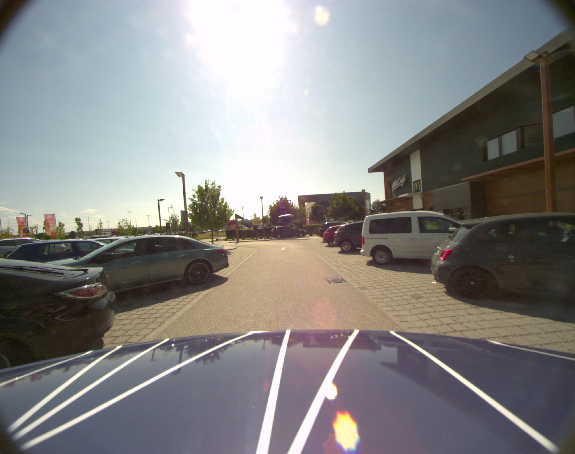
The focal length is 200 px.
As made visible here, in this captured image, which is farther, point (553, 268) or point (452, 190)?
point (452, 190)

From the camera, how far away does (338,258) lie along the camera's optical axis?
9.78 metres

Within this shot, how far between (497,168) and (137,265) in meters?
20.6

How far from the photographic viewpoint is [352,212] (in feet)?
105

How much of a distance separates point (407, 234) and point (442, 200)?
14610 millimetres

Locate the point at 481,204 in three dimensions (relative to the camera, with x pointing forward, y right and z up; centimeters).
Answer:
(1467, 1404, 178)

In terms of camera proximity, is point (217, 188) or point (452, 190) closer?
point (217, 188)

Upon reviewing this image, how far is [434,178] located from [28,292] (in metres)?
24.9

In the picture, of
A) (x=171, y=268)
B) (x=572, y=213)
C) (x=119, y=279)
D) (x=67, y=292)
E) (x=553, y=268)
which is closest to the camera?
(x=67, y=292)

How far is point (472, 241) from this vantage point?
3.74m

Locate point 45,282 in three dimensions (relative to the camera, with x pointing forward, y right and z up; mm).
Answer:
(2542, -3065, -670)

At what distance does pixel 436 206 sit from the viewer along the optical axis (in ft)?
59.3

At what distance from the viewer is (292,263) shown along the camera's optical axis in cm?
932

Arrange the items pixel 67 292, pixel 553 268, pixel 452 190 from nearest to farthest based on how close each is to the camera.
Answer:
pixel 67 292
pixel 553 268
pixel 452 190

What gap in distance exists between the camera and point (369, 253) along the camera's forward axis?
7161 millimetres

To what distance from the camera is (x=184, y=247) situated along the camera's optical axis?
5.53 meters

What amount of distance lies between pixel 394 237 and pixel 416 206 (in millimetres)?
19285

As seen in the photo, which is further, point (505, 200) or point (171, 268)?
point (505, 200)

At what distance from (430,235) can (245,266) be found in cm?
698

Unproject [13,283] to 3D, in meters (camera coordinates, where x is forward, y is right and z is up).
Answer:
(2.29, -3.12, -0.61)

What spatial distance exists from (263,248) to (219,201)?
16.6 ft

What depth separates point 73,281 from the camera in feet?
9.62

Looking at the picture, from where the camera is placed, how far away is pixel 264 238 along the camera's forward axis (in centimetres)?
2888
